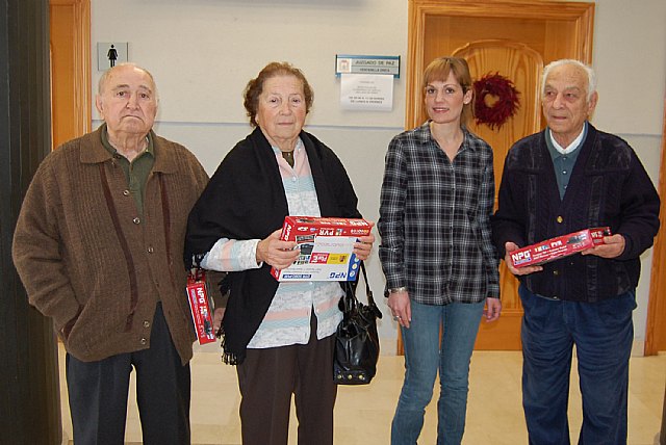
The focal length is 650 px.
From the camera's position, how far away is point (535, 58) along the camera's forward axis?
429 cm

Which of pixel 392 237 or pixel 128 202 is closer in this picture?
pixel 128 202

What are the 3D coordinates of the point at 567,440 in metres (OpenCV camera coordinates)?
(0.91, 0.84, 2.51)

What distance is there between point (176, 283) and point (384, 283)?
2275 mm

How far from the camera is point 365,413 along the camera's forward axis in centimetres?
343

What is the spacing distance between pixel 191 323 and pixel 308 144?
2.37 feet

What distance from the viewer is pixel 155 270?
2.04 meters

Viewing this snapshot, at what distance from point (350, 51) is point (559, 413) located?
2.52 meters

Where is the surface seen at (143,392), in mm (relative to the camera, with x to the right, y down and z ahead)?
(-618, 553, 2113)

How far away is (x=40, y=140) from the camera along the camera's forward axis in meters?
2.52

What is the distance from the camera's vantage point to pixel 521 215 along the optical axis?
2.45m

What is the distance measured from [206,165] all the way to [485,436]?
2338 millimetres

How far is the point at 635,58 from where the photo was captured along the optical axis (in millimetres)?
4145

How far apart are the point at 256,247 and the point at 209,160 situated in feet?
7.61

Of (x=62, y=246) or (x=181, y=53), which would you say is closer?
(x=62, y=246)

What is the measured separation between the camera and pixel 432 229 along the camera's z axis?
2365 mm

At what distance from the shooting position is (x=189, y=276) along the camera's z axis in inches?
87.0

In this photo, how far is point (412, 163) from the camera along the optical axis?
237cm

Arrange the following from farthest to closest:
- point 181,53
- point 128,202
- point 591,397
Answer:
point 181,53 → point 591,397 → point 128,202

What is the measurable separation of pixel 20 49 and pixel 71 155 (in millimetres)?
601

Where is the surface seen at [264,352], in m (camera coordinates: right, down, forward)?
(-0.22, 0.41, 2.06)

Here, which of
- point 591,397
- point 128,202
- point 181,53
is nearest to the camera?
point 128,202
